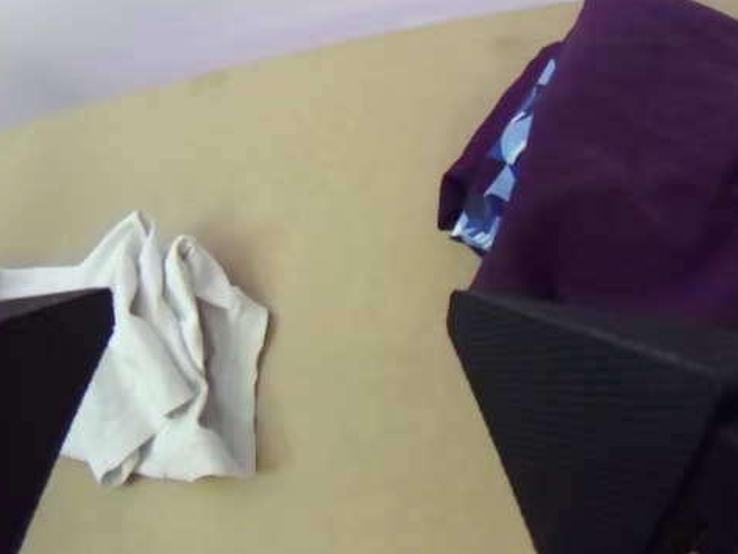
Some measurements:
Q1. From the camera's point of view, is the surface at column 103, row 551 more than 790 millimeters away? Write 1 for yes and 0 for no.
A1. 0

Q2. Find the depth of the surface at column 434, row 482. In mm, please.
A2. Its depth is about 344 millimeters.

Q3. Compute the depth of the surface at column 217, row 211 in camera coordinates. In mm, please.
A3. It's roughly 464 millimeters from the lens.

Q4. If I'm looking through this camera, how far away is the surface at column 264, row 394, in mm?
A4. 398 millimeters.

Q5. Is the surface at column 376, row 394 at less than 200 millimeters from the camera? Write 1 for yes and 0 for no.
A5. 0

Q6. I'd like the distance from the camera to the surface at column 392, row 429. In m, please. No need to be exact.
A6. Estimated at 0.36 meters.

